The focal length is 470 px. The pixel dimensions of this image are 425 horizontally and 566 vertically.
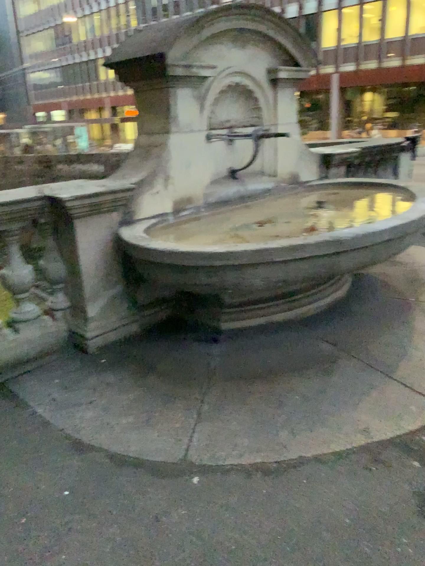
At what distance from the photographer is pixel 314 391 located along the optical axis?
102 inches

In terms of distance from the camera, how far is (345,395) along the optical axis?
2.54m

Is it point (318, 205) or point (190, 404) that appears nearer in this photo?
point (190, 404)

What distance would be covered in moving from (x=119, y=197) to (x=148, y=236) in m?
0.35

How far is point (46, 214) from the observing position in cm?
292

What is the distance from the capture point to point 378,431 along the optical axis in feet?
7.40

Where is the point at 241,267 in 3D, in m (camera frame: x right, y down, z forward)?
(0.16, -0.05, 2.58)

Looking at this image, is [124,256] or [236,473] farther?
[124,256]

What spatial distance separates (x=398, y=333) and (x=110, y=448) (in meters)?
2.07

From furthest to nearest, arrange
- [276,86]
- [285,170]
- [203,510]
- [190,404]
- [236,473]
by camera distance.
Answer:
[285,170]
[276,86]
[190,404]
[236,473]
[203,510]

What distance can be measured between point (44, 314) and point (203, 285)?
1.14 metres

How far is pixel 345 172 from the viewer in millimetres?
4895

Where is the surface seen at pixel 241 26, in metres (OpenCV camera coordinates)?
(0.22, -1.88, 3.54)

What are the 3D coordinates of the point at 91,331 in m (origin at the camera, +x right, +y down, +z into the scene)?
(-0.80, 0.37, 3.14)

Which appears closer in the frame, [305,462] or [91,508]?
[91,508]

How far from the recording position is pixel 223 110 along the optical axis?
12.3ft

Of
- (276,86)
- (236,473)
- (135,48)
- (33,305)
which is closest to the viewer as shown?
(236,473)

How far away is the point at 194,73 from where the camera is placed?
11.1 ft

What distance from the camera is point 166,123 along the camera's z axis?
340cm

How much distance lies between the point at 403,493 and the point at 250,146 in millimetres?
3023

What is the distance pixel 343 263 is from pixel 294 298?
29.6 inches

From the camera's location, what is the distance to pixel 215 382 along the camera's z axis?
273 centimetres

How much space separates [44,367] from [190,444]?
125cm
